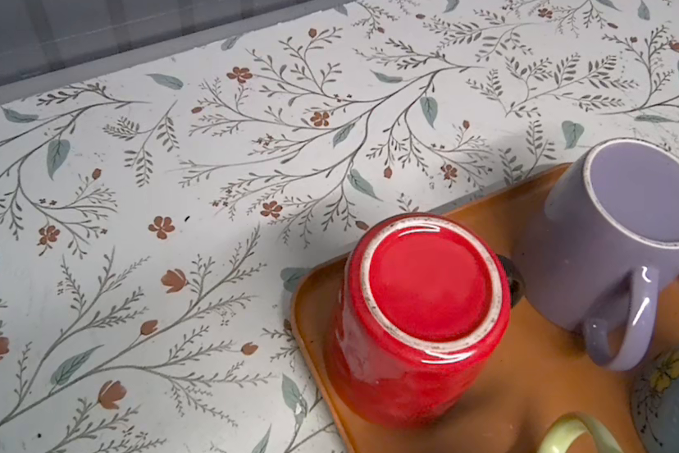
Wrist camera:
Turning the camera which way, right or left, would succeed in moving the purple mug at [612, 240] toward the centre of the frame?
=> Right.
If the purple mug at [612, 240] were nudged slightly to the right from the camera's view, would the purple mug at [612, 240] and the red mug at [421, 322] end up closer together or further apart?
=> Further apart.
